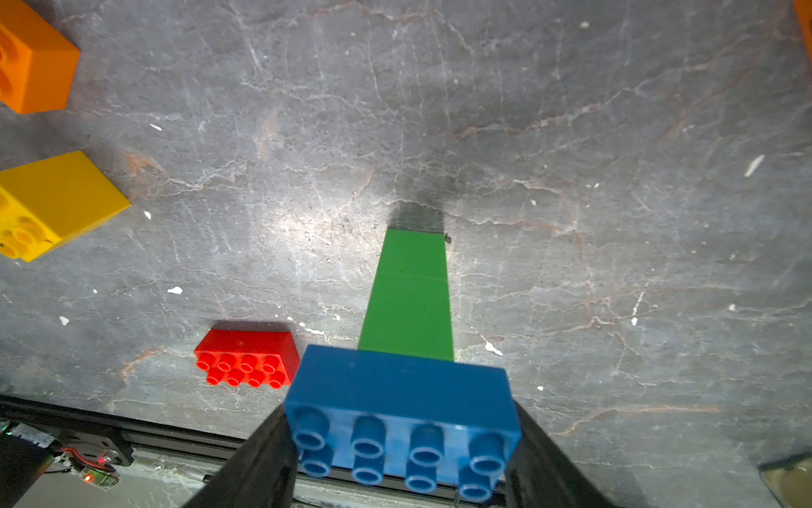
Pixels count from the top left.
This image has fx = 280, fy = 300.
Vertical direction from the gripper's centerline to the green lego column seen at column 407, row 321 in wrist view ... up
left/right shift for the blue lego brick ... right 0.4 cm
TCP to the green lego column along tool axis ... 1.7 cm
